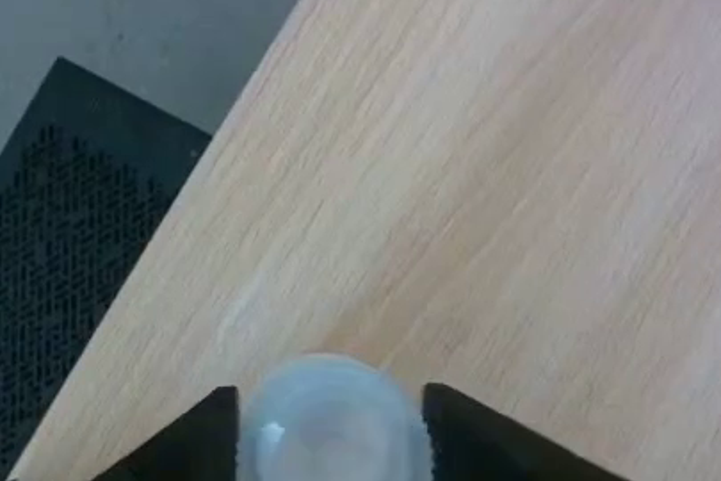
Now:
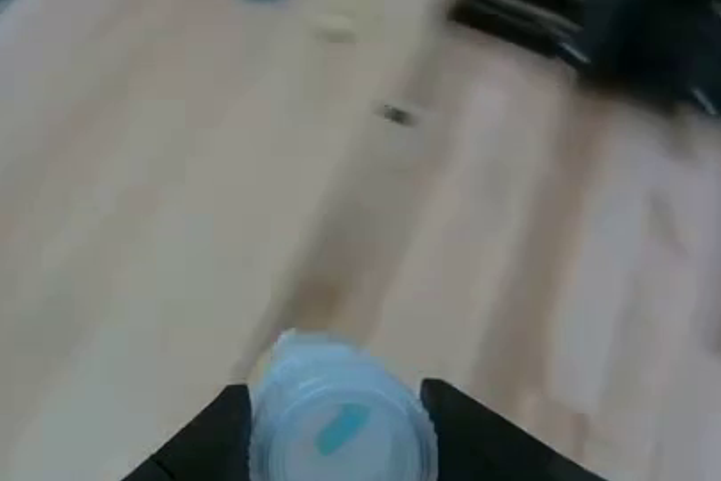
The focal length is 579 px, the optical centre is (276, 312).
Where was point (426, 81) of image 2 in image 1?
out of view
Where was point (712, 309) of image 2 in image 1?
out of view
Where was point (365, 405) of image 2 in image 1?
moved
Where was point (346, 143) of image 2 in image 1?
out of view
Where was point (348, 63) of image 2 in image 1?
out of view
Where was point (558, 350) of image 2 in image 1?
out of view
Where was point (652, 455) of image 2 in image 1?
out of view
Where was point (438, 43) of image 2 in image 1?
out of view
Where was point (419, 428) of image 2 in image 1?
on the gripper
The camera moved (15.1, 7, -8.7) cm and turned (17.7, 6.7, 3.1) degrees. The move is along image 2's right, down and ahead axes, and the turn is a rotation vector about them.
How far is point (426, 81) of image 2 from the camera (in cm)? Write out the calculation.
Same point in image 1: out of view, so can't triangulate
Estimated depth ≈ 46.9 cm
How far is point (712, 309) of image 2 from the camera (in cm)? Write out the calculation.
Same point in image 1: out of view, so can't triangulate
Estimated depth ≈ 40.6 cm
